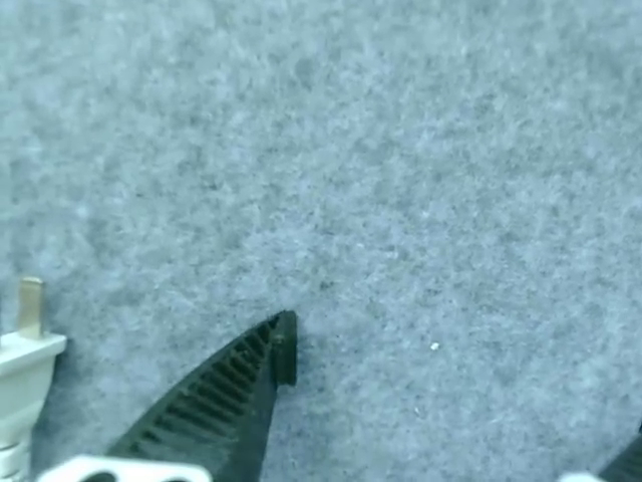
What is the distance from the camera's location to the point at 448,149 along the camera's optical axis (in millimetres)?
120

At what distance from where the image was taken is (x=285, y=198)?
0.388 feet

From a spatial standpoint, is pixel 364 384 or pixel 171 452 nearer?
pixel 171 452

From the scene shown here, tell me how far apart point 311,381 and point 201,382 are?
35 mm

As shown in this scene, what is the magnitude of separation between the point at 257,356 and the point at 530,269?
75mm

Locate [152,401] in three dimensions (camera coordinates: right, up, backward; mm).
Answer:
(-47, -42, -119)

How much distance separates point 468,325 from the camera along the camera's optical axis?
12.2 cm

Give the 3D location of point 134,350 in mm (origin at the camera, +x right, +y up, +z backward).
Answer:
(-51, -28, -118)

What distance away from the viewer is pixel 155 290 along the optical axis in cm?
11.8

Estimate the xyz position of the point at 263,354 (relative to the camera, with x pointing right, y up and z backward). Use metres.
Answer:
(-0.016, -0.026, -0.105)

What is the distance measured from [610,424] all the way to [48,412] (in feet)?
0.494

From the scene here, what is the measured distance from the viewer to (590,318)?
0.123m

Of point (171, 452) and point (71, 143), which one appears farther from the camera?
point (71, 143)

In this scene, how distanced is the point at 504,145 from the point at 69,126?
0.112m

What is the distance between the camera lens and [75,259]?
11.6cm

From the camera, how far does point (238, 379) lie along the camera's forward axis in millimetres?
96

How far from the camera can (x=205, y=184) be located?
11.7 cm

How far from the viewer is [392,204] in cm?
11.9

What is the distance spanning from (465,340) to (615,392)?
0.044 metres

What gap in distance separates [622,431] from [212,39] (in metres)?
0.152

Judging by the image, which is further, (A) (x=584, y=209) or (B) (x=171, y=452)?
(A) (x=584, y=209)
